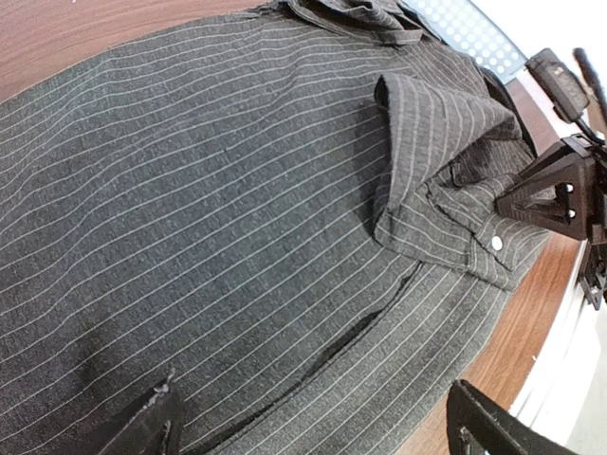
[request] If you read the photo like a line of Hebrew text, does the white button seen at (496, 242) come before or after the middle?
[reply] before
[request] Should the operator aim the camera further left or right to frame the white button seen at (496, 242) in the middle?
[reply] right
